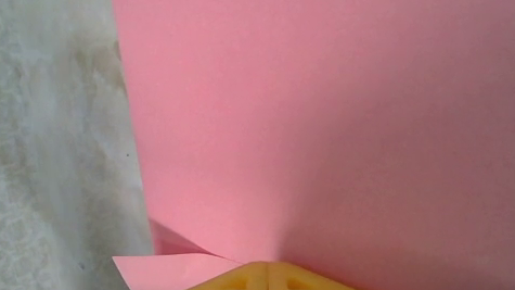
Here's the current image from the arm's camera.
lateral delta fingertips to the pink paper at (340, 25)
Report lengths in millimetres.
12 mm to the right

What's the vertical misalignment between the gripper heading and the pink paper at (340, 25), seen in the wrist cam (millimetres)?
56 mm up

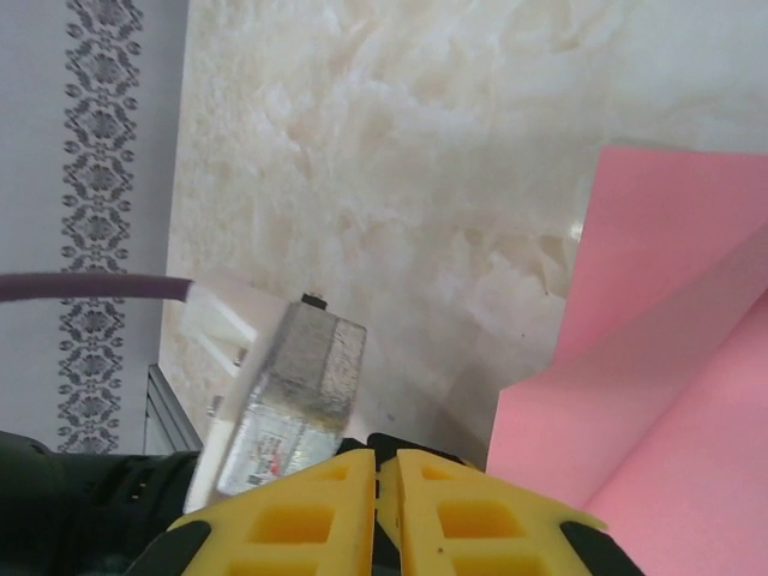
lateral delta fingertips to the paper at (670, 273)
Report lengths in millimetres.
83 mm to the right

What's the vertical misalignment between the gripper heading and the paper, seen in the wrist cam (millimetres)?
18 mm up

